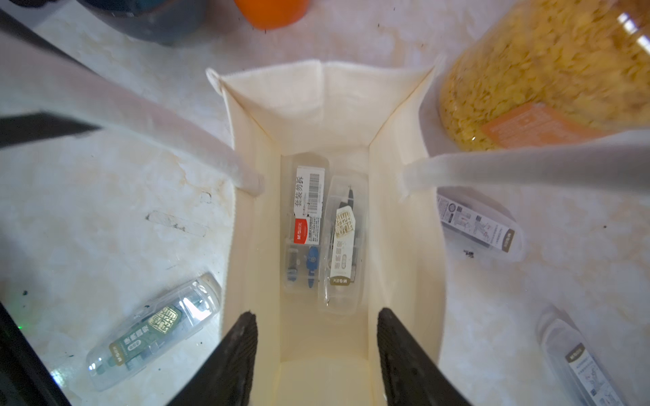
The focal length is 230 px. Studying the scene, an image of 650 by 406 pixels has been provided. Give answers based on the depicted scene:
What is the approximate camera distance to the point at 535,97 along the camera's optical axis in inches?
6.76

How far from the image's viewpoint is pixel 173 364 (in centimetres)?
24.1

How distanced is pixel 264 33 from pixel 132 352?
357mm

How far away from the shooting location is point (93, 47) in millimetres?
271

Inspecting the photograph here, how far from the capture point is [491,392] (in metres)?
0.245

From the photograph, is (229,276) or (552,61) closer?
(229,276)

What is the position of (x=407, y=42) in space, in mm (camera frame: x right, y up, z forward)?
(113, 182, 286)

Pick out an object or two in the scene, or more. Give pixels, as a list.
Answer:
- canvas bag [324, 112]

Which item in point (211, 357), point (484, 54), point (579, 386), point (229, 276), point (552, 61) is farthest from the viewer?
point (579, 386)

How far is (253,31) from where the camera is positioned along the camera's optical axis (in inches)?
11.00

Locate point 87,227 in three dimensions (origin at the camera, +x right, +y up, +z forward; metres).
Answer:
(-0.253, -0.031, 0.249)

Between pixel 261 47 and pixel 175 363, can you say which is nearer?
pixel 175 363

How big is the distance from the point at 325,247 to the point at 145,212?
20.3 cm

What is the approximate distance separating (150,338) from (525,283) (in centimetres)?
40.7

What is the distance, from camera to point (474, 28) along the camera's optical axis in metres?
0.292

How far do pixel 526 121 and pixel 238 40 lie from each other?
30.8cm

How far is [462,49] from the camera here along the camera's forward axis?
28.8cm

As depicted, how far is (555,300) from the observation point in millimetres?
259
